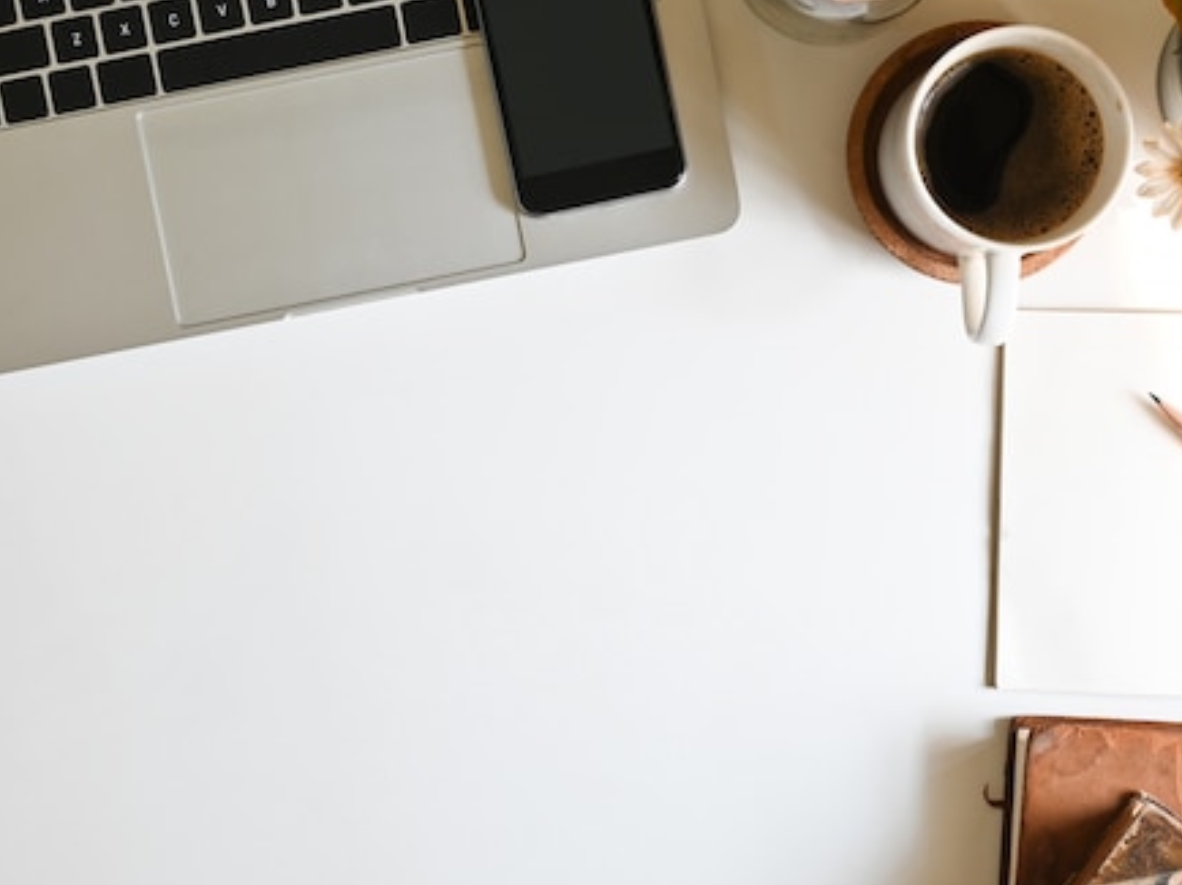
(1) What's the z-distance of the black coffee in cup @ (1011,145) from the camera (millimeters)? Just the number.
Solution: 889
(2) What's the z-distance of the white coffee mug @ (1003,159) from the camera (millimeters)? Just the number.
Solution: 890
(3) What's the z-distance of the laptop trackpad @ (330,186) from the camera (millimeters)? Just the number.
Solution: 893
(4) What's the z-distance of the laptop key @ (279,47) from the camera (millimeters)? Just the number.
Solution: 889
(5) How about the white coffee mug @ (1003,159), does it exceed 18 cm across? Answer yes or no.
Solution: No
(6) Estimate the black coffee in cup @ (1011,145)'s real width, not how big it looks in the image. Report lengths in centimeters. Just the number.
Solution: 7.2
